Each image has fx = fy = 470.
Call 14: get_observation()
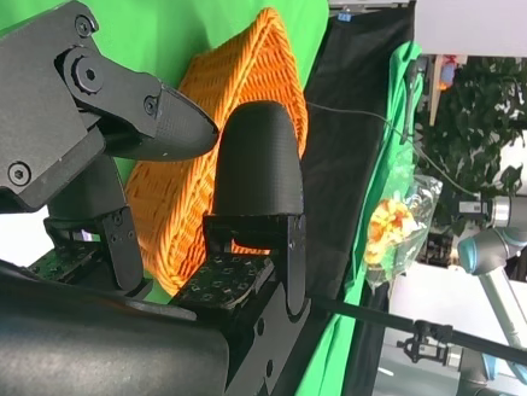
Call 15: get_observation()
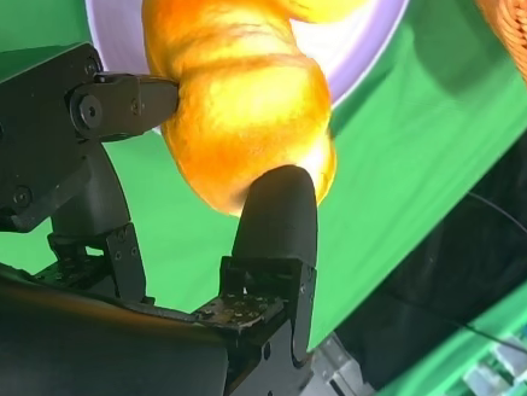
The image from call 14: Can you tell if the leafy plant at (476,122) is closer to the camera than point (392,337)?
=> nope
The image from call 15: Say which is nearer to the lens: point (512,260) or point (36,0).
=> point (36,0)
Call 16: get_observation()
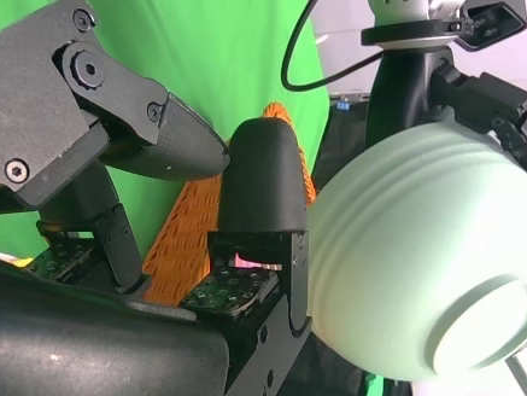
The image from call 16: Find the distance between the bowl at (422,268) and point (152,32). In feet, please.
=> 0.9
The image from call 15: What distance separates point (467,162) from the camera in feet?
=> 1.7
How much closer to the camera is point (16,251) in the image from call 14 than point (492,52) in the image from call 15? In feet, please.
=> 0.4
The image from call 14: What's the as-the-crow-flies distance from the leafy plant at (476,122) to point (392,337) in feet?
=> 11.7
